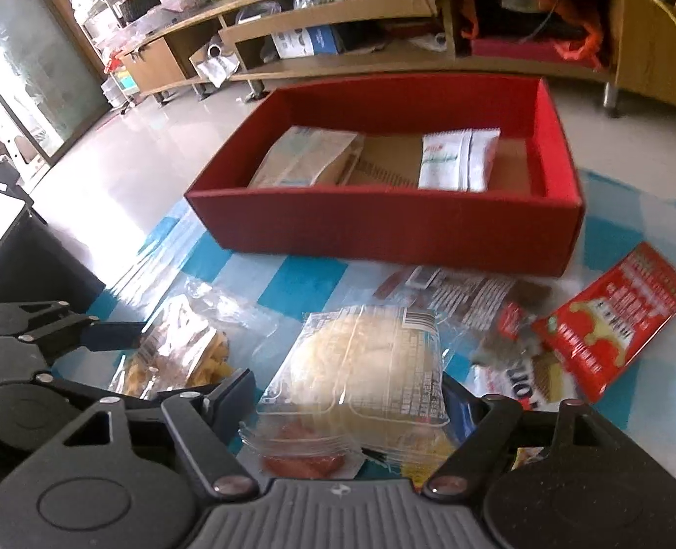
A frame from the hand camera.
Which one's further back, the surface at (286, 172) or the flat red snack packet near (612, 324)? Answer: surface at (286, 172)
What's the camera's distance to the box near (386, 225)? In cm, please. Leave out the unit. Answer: 23.5
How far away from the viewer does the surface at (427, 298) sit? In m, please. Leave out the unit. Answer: 0.223
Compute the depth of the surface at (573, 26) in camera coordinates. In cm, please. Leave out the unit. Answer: 56.0
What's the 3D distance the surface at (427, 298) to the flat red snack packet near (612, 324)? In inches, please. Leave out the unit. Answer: 4.8
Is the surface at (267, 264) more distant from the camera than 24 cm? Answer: Yes
